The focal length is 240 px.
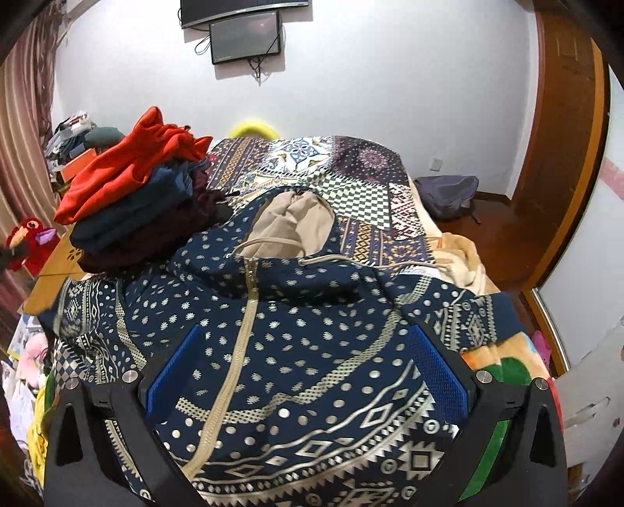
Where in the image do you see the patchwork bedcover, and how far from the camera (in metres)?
(351, 167), 0.653 metres

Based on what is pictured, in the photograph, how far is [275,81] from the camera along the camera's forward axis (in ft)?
3.668

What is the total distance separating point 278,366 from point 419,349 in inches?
7.17

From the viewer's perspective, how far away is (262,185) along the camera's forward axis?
0.602 meters

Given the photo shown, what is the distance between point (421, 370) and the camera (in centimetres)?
9.2

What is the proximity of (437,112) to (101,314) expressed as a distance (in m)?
1.845

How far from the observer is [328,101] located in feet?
3.971

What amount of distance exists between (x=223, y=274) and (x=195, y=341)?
0.699 ft

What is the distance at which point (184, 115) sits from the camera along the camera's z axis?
3.976ft

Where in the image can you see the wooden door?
(566, 117)

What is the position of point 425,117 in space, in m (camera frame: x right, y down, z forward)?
(0.791, -0.917, 1.224)

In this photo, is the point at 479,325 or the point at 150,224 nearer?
the point at 479,325

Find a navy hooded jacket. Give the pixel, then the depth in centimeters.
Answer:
[312,351], 25.5 centimeters

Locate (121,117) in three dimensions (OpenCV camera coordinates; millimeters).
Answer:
(-1300, -1001, 1124)

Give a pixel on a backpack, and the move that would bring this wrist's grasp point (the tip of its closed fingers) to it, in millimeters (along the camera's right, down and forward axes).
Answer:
(448, 191), offset (896, -451, 1130)

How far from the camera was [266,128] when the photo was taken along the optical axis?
1.305 meters

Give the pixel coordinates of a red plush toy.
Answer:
[31, 241]

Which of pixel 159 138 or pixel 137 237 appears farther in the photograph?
pixel 137 237

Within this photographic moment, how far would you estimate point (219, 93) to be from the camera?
114.2 centimetres

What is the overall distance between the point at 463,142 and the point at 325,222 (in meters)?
1.594

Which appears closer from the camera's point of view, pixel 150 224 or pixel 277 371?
pixel 277 371

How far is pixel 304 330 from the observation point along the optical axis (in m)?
0.289
